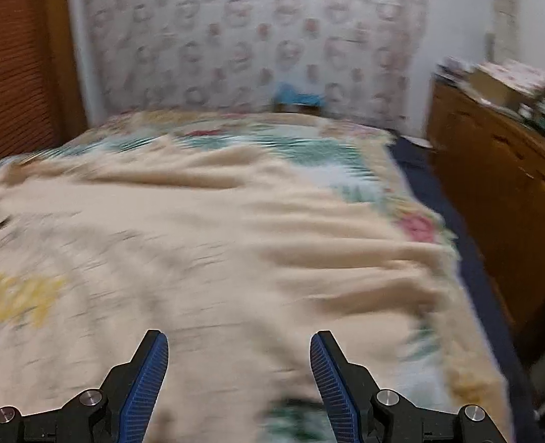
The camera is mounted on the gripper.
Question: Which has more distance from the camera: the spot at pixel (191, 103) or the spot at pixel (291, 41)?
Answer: Probably the spot at pixel (191, 103).

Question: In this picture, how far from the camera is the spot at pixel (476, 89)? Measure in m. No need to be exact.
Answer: The camera is 1.2 m from the spot at pixel (476, 89).

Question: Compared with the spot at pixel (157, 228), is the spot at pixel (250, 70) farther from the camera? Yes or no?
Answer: Yes

